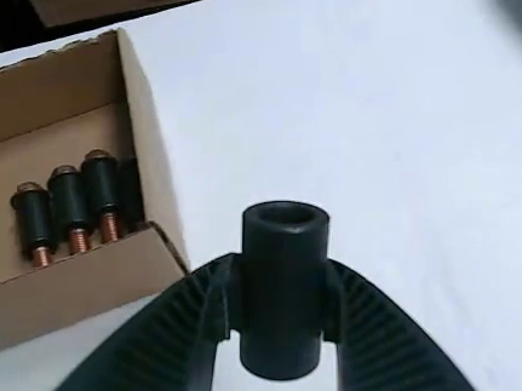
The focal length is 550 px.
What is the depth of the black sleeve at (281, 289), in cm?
13.4
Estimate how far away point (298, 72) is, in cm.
33.8
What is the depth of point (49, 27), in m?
1.07
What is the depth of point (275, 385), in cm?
23.3
